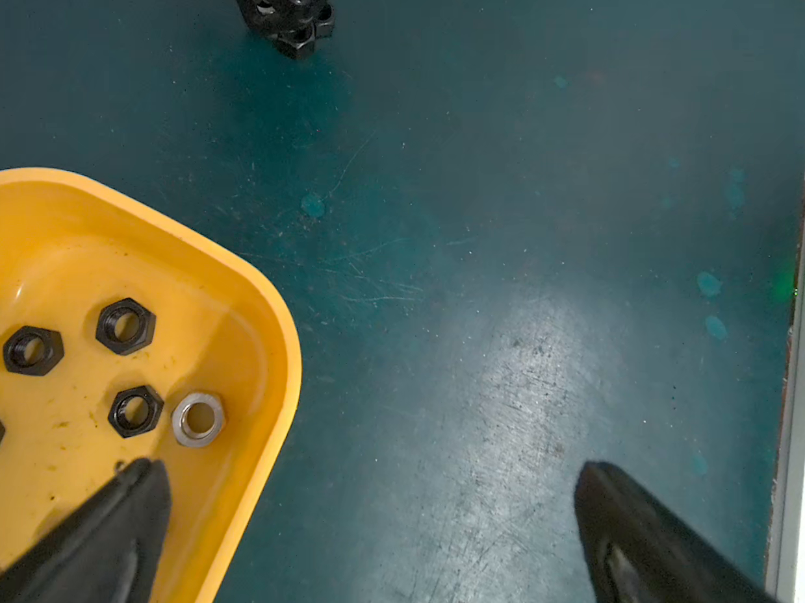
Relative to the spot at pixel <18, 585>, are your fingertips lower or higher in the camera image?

higher

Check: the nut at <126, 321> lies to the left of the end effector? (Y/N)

Y

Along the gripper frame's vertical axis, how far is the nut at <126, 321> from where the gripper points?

5.0 cm down

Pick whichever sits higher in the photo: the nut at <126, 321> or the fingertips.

the nut at <126, 321>

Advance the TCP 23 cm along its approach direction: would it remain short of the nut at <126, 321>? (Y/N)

N

